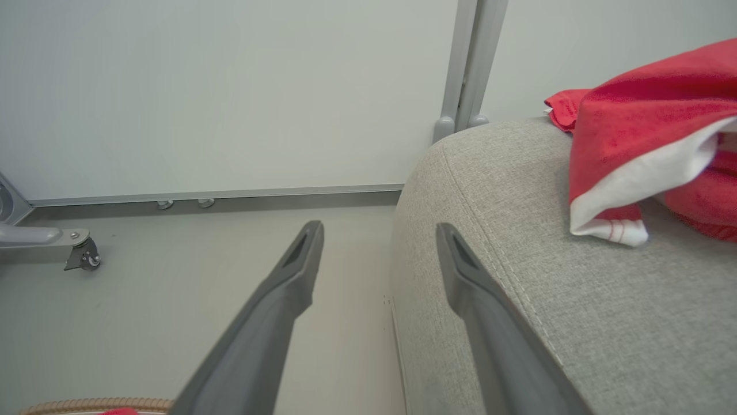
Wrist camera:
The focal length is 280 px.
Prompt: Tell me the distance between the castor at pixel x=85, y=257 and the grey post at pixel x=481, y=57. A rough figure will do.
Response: ~89 centimeters.

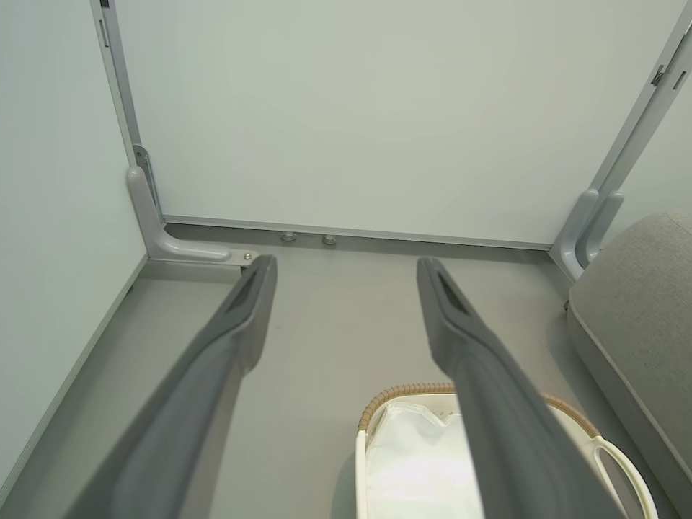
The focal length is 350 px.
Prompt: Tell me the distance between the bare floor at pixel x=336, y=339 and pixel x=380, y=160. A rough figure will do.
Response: ~39 centimeters.

